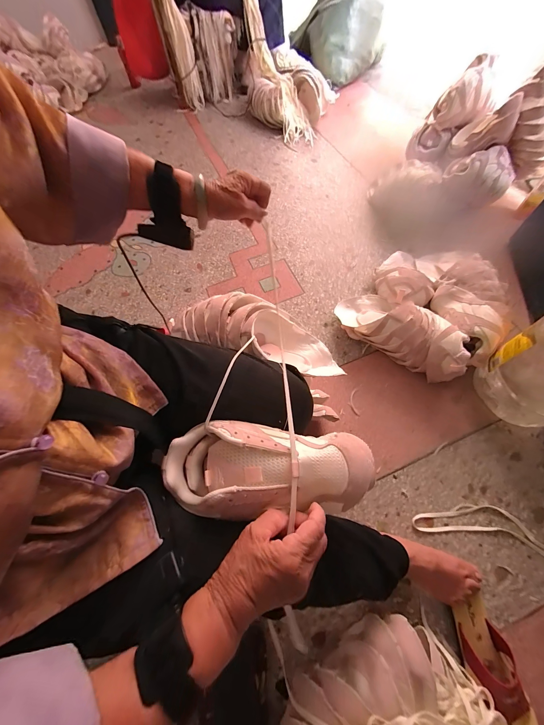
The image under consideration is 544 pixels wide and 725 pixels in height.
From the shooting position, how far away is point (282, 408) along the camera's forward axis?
0.359 m

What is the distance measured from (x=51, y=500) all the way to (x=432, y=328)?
2.562 feet

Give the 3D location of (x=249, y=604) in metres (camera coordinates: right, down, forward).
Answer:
(-0.019, 0.203, 0.220)

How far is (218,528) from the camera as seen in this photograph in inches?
11.63

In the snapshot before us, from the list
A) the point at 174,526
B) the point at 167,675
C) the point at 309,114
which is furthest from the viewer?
the point at 309,114

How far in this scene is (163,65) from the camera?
143.2 centimetres

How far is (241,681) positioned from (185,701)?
20.85 inches

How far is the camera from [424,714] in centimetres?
36.4

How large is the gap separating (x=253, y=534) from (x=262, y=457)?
0.076 metres

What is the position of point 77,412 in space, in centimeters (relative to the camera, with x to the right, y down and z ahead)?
(-17.5, 4.5, 23.6)

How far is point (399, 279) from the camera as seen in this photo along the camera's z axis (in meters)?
0.761

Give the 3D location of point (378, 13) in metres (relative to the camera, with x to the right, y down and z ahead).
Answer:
(0.538, -1.763, 1.328)

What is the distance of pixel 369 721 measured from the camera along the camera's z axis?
1.200 feet

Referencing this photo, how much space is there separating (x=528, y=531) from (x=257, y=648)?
2.034 ft

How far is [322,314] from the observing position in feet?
2.849

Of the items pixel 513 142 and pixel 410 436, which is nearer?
pixel 410 436

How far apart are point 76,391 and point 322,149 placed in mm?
1543

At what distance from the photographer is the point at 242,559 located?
23.7cm

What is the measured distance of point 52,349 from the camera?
0.209 m

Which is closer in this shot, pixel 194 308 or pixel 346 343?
pixel 194 308

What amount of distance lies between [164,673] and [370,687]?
1.326ft

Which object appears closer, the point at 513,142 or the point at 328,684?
the point at 328,684

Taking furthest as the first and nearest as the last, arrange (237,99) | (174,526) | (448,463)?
(237,99)
(448,463)
(174,526)
